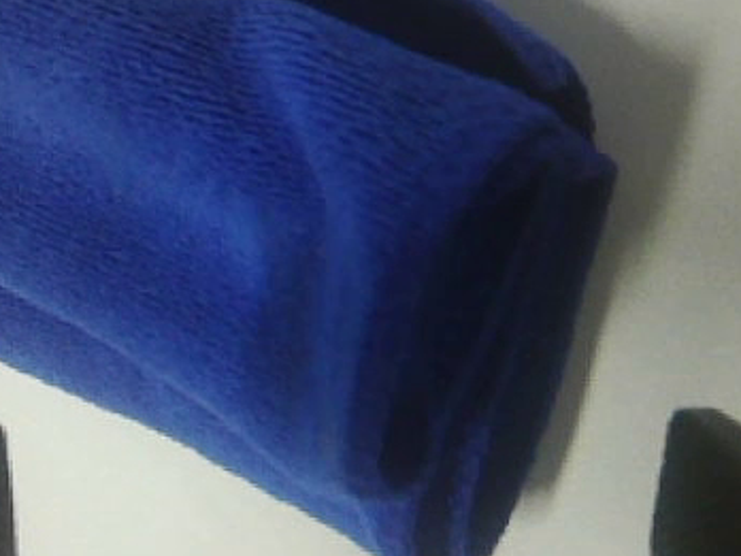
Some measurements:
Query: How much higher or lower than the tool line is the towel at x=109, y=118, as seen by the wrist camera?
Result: 3.4 centimetres up
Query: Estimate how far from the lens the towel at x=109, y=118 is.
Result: 14.3 centimetres
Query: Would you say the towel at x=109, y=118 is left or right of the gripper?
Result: left
